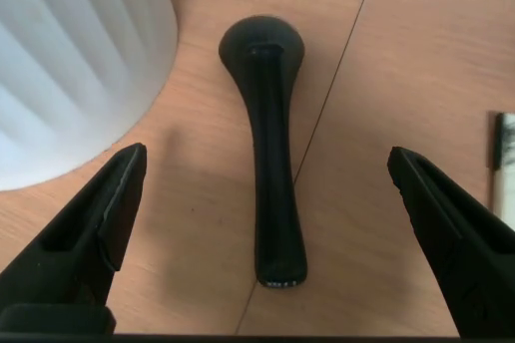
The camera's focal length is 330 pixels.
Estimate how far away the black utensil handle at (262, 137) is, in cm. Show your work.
Real size ≈ 13.9 cm
Edges: (260, 17), (265, 285)
Apparent size = √((265 − 260)² + (285 − 17)²) = 268 px
Distance from the camera = focal length × real size ÷ apparent size = 330 × 13.9 ÷ 268 = 17.1 cm
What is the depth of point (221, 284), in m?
0.148
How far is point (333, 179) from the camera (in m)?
0.170
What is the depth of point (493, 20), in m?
0.199
